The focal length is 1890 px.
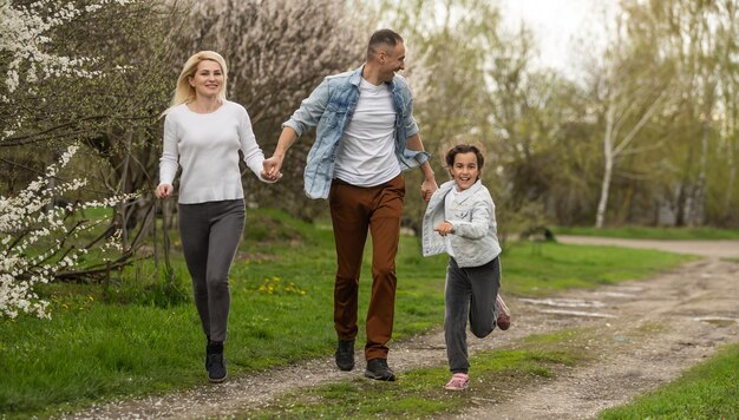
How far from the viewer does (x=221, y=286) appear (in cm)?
1299

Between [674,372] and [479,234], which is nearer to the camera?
[479,234]

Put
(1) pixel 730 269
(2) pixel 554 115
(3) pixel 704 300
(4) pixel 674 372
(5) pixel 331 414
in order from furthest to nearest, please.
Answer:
(2) pixel 554 115, (1) pixel 730 269, (3) pixel 704 300, (4) pixel 674 372, (5) pixel 331 414

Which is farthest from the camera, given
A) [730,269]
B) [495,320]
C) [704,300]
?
[730,269]

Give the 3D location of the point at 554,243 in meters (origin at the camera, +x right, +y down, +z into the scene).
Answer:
(6.46, 1.18, 66.04)

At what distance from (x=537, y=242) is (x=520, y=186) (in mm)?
17729

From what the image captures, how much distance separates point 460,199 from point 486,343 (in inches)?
221

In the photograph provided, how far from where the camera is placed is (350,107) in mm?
13822

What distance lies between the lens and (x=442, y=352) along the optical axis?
1738 cm

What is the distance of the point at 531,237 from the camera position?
68.3 m

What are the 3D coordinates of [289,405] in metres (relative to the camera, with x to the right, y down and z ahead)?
(-0.49, 1.21, 11.73)

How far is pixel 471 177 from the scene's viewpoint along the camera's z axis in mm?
13453

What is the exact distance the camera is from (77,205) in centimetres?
1395

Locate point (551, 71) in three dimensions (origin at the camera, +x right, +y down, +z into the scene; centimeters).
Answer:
(750, -570, 7767)

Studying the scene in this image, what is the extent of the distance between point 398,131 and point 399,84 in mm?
437

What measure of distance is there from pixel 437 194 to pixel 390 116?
2.67ft

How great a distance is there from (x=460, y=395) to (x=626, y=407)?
118cm

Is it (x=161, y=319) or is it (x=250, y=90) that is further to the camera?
(x=250, y=90)

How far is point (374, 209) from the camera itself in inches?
550

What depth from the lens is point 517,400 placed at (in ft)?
42.3

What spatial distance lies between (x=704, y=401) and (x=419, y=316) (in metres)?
10.3

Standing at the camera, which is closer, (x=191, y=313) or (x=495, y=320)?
(x=495, y=320)

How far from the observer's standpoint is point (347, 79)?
548 inches
